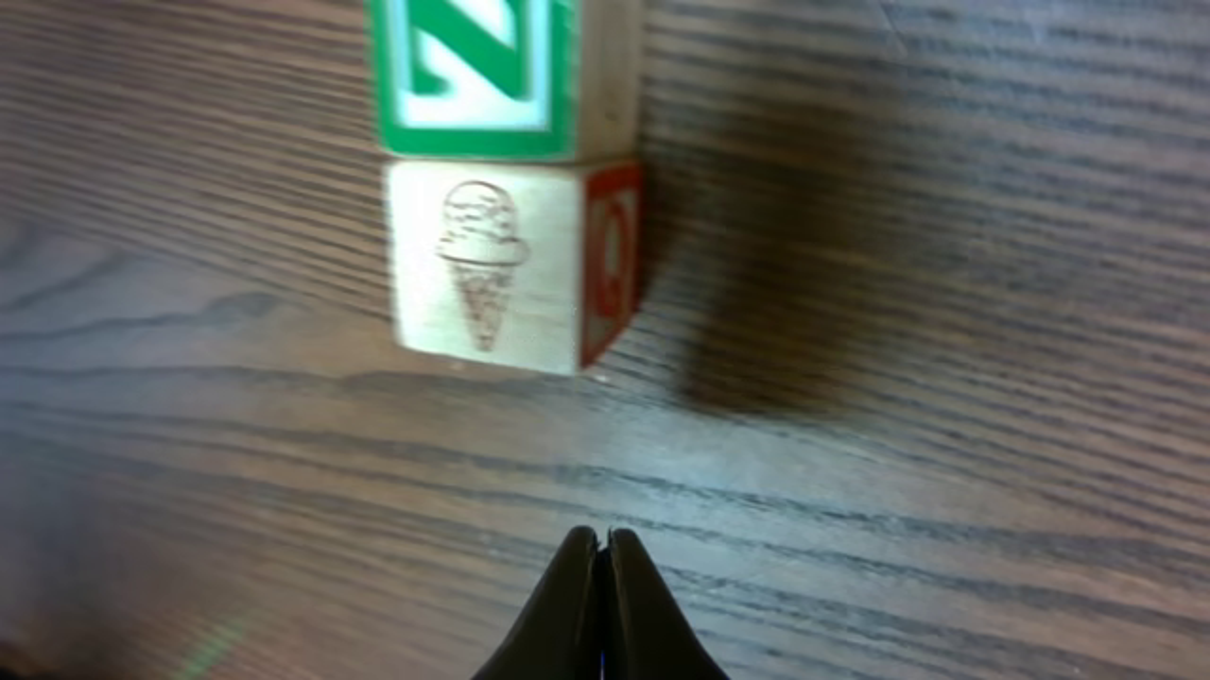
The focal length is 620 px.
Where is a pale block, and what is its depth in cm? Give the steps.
Location: (515, 235)
Edge pixels: (513, 165), (513, 365)
Size in pixels = 365 − 165 = 200 px
Actual size ≈ 2.8 cm
Distance = focal length × actual size / size in pixels = 620 × 2.8 / 200 = 8.7 cm
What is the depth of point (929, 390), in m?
0.101
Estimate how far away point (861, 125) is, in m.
0.093
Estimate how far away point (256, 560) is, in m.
0.175
